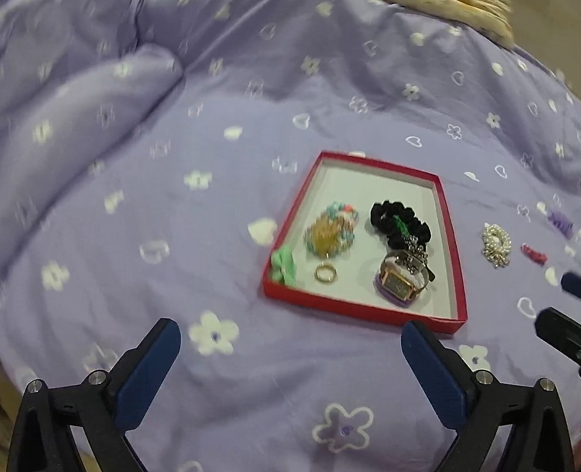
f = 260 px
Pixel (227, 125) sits 0.500 metres from the camera.
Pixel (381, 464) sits 0.128 metres from the camera.
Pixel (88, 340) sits 0.198 metres from the camera.
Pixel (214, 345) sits 0.205 metres from the camera.
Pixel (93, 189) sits 0.358 metres from the camera.
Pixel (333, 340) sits 0.229 metres from the camera.
